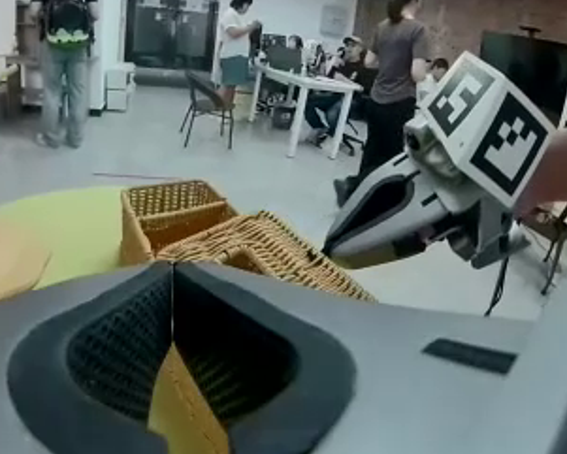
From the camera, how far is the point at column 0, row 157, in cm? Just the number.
139.3
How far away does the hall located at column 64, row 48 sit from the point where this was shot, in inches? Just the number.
51.9
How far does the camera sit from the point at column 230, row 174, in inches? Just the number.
88.6
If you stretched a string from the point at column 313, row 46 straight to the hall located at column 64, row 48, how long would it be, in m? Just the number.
3.439
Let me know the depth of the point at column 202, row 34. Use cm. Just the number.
423.9
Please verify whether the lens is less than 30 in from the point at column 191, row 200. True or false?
true
